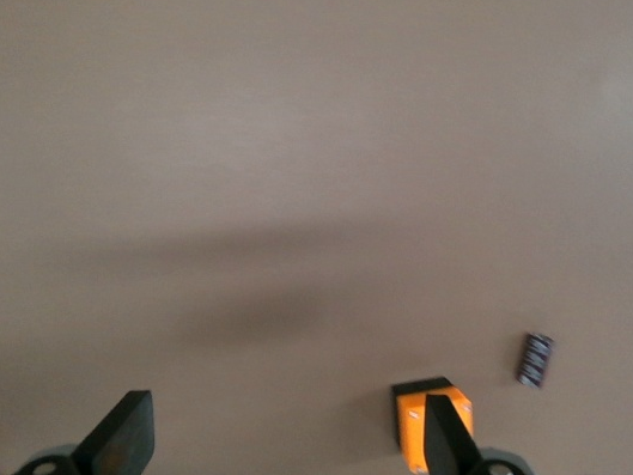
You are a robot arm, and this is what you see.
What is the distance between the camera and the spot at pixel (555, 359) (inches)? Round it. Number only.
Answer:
23
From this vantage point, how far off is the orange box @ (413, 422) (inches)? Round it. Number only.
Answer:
20
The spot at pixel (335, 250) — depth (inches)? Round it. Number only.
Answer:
21
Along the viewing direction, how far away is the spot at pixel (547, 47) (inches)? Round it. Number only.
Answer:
21
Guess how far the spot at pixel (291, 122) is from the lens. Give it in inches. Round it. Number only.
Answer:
20
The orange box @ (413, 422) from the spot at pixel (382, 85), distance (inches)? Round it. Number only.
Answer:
15
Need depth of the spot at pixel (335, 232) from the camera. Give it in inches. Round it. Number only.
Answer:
21
